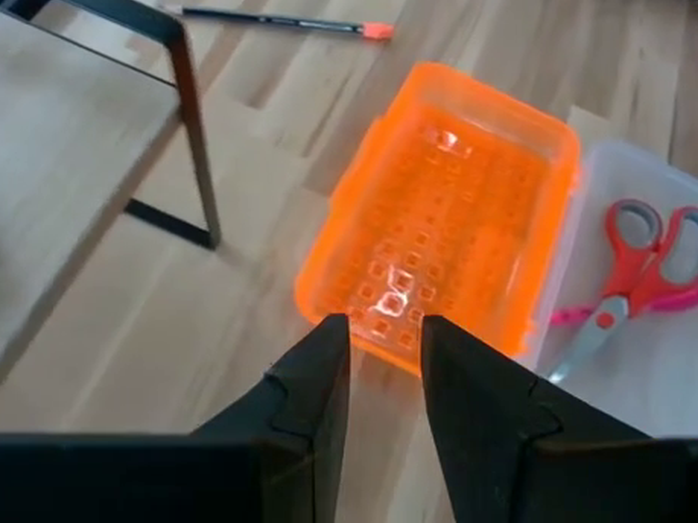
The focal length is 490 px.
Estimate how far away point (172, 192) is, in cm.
33.2
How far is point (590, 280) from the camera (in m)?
0.345
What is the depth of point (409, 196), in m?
0.355
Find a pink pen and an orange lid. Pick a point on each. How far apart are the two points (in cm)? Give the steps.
Pink pen: pixel (569, 316), depth ≈ 32.5 cm
Orange lid: pixel (438, 234), depth ≈ 34.7 cm
Offset across the image ≈ 10.0 cm
Depth offset = 34.7 - 32.5 = 2.2 cm
Total distance = sqrt(offset across the image^2 + depth offset^2) = sqrt(10.0^2 + 2.2^2) = 10.2 cm
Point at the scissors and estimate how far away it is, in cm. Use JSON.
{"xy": [640, 285], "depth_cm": 33.0}
